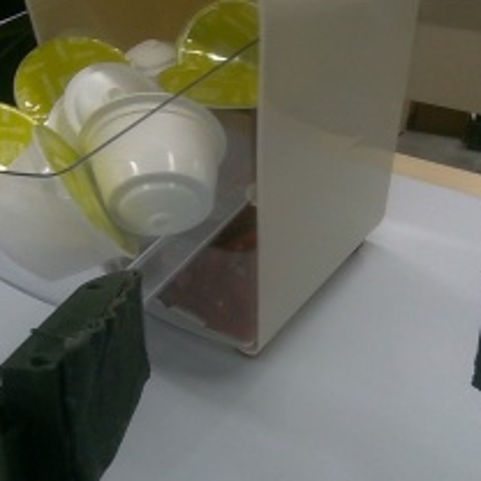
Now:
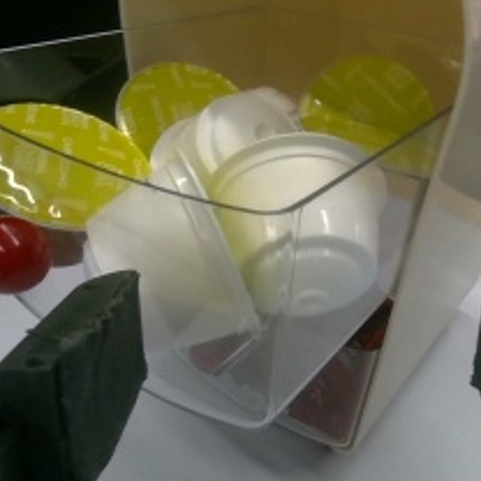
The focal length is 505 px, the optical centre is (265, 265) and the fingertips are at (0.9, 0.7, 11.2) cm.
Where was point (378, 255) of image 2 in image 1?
[215, 182]
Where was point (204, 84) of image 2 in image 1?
[86, 52]
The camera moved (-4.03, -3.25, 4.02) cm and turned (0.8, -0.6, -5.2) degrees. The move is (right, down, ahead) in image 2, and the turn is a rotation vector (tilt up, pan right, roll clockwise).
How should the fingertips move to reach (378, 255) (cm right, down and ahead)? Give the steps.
In image 1: (215, 182)
Lens distortion: small
Without the rotation = (215, 182) rotated by (-0.8, 0.6, 5.2) degrees = (228, 185)
Parallax in x = 228 - 378 = -150 px
Pixels from centre = 228 - 265 = -37 px
Depth = (focal length * move right - pixels from centre * move ahead) / parallax = (505 * (-4.03) - (-37) * 4.02) / (-150) = (-2035.15 - (-148.74)) / (-150) = -1886.41 / (-150) = 12.6 cm
Right of the camera = (x - centre x) * depth / focal length = (378 - 265) * 12.6 / 505 = 2.8 cm
Down from the camera = (y - centre y) * depth / focal length = (255 - 265) * 12.6 / 505 = -0.2 cm
From the fingertips = (right, down, depth) - fingertips = (2.8, -0.2, 12.6) - (0.9, 0.7, 11.2) = (1.9, -0.9, 1.4) cm
If I closed now, would that point be between the fingertips? no
